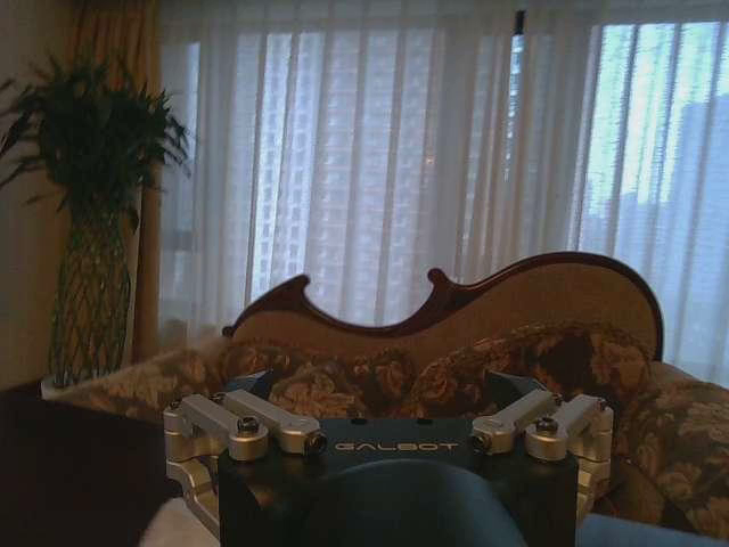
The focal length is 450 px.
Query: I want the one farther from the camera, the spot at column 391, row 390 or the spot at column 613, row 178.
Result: spot at column 613, row 178
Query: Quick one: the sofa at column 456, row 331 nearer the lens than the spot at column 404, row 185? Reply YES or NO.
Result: YES
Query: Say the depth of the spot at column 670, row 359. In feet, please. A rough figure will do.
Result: 7
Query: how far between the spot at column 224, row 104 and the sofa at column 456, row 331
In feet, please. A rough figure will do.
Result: 6
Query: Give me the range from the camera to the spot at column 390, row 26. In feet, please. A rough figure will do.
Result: 7
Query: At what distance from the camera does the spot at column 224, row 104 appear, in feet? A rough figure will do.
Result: 8
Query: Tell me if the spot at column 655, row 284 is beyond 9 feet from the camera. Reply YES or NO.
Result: NO
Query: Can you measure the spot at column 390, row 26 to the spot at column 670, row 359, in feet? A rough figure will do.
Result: 7
